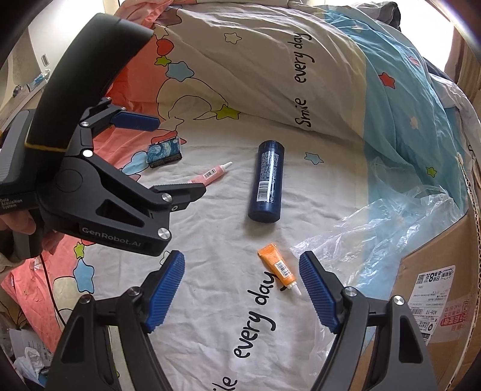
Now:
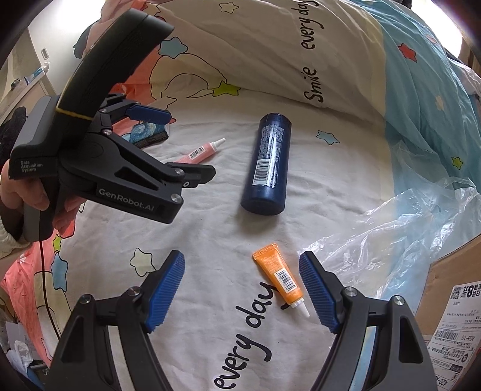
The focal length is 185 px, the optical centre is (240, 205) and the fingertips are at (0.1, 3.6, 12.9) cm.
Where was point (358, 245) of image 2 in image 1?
[334, 243]
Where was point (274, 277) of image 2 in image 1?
[274, 267]
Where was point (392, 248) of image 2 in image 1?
[363, 245]
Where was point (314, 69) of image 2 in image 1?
[304, 99]
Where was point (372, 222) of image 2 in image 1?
[346, 226]
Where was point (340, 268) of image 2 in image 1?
[321, 258]
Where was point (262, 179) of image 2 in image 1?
[264, 197]
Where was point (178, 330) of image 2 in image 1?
[203, 312]
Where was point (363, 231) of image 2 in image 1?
[339, 233]
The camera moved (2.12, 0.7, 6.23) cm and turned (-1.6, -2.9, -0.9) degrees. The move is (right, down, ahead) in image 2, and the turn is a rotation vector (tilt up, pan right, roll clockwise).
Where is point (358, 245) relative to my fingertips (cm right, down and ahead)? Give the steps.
Same point in image 1: (334, 243)
Lens distortion: too large to triangulate
Estimated depth ≈ 13.9 cm
Right of the camera ≈ 10.5 cm
Down from the camera ≈ 3.6 cm
Offset = (right, down, depth) − fingertips = (10.5, 3.6, 13.9) − (0.1, 3.6, 12.9) = (10.4, 0.0, 1.0) cm
Would closing now pinch that exact spot? no
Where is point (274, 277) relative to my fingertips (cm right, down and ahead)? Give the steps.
Same point in image 1: (274, 267)
Lens distortion: too large to triangulate
Estimated depth ≈ 14.7 cm
Right of the camera ≈ 2.8 cm
Down from the camera ≈ 6.1 cm
Offset = (right, down, depth) − fingertips = (2.8, 6.1, 14.7) − (0.1, 3.6, 12.9) = (2.7, 2.5, 1.8) cm
Would closing now pinch that exact spot? no
